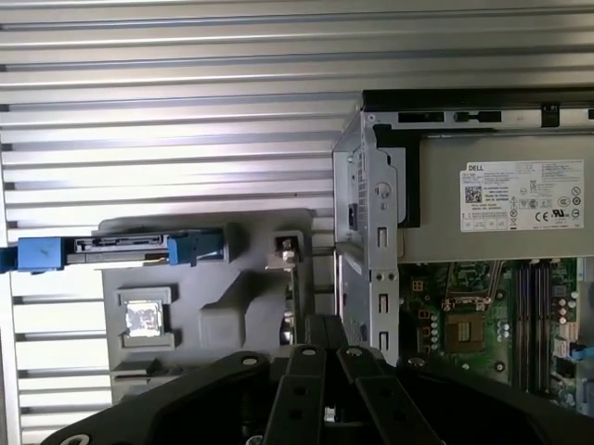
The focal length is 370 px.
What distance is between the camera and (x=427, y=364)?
0.111 m

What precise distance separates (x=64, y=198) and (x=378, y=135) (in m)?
0.334

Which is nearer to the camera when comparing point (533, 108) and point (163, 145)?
point (533, 108)

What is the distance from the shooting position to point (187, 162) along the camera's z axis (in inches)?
14.80

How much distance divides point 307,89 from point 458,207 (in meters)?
0.216

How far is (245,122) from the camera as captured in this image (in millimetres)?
374

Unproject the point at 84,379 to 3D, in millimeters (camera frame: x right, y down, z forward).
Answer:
(-226, 163, 385)

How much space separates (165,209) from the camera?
0.378 meters

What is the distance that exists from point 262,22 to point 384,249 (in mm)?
286

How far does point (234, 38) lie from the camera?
37.0cm

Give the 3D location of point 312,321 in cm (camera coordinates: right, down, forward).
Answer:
(0.6, 4.1, 15.9)

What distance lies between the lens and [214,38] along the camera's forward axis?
370 mm

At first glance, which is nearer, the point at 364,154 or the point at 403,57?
the point at 364,154

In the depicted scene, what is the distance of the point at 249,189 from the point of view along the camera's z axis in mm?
378

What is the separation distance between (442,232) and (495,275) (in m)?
0.179

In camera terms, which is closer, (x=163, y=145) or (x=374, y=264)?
(x=374, y=264)

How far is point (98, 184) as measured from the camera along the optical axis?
377mm

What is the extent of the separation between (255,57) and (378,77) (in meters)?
0.126

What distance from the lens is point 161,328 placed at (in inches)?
14.41

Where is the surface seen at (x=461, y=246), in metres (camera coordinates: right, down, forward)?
(0.101, 0.012, 0.225)

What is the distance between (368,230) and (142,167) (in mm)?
268
